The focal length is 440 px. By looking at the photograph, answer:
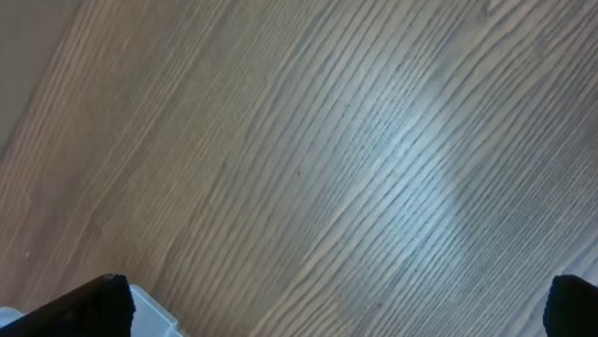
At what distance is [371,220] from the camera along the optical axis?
0.376 m

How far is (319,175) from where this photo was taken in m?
0.392

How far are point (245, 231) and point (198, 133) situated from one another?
10.7 centimetres

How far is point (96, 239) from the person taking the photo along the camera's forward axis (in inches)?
19.69

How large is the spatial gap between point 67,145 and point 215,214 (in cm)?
20.5

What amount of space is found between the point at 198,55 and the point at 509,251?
13.15 inches

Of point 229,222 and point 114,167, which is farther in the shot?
point 114,167

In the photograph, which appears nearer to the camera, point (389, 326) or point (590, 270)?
point (590, 270)

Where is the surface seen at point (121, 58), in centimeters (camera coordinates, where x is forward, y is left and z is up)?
(47.2, 18.8, 11.8)

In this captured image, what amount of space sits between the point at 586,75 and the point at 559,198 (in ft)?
0.307

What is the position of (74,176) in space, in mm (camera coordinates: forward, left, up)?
(507, 250, -8)

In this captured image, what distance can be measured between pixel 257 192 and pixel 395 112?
15.0 cm

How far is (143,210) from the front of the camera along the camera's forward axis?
0.472m

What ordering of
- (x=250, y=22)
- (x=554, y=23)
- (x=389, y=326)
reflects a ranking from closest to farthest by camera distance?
(x=554, y=23)
(x=389, y=326)
(x=250, y=22)

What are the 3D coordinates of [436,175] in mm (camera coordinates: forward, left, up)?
(352, -113, -5)

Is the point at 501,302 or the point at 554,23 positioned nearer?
the point at 554,23

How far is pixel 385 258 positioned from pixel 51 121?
405 millimetres

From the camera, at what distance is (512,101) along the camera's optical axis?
32.5cm

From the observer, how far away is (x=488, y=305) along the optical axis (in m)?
0.343

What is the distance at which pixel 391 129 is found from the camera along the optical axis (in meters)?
0.364

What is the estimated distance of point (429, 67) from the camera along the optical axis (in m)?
0.348

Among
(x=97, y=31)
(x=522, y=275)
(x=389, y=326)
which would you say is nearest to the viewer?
(x=522, y=275)

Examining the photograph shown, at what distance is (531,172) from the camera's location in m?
0.323
